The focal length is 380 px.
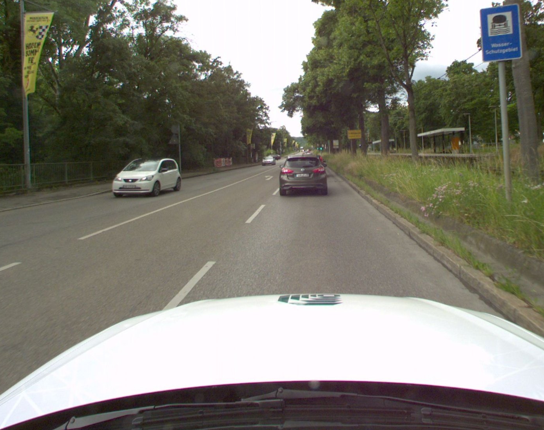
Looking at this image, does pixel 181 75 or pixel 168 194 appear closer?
pixel 168 194

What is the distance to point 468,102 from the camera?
40350mm

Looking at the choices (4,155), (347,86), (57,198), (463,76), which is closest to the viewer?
(57,198)

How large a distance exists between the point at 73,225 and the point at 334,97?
2149 centimetres

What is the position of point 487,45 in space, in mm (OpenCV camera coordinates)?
(3025, -2317, 4791)

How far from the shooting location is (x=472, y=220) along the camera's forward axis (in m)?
5.48

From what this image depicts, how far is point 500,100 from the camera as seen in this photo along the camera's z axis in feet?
119

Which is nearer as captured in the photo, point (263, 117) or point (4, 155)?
point (4, 155)

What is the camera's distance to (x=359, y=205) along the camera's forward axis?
10970 millimetres

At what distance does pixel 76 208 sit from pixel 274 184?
9.66 metres

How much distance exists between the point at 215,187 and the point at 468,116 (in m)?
37.9

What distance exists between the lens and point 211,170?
1452 inches

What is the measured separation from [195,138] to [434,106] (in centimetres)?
3356

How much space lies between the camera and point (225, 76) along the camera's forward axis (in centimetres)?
4542

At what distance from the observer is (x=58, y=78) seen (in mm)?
30886

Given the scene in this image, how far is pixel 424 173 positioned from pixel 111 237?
7431mm

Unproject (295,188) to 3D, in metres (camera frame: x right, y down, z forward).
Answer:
(0.86, -0.93, 13.25)

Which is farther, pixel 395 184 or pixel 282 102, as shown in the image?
pixel 282 102

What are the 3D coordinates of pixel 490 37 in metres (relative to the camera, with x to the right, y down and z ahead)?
(3.06, -2.42, 4.75)

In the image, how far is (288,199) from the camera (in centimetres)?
1256

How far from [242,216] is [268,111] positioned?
225 feet

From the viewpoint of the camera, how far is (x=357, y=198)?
12504mm

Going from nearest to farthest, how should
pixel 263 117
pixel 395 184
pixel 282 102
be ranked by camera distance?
1. pixel 395 184
2. pixel 282 102
3. pixel 263 117
